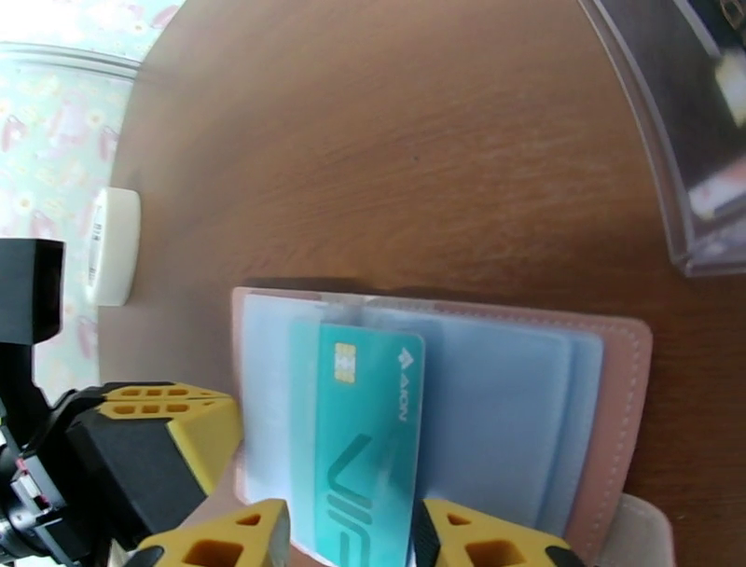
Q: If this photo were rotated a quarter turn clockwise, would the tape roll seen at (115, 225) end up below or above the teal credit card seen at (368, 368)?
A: Above.
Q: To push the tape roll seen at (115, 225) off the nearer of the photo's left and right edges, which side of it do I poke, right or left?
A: Right.
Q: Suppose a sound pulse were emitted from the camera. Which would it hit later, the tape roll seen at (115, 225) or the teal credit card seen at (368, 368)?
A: The tape roll.
